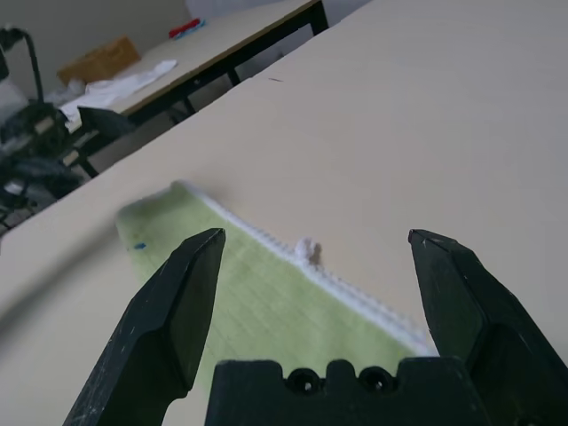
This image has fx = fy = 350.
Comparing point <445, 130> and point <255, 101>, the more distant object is point <255, 101>.
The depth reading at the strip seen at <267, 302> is 11 inches.
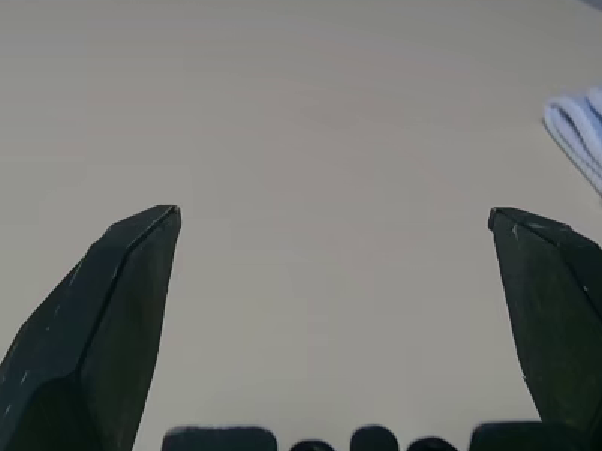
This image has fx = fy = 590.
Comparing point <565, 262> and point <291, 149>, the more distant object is point <291, 149>.
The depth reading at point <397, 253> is 12 inches.
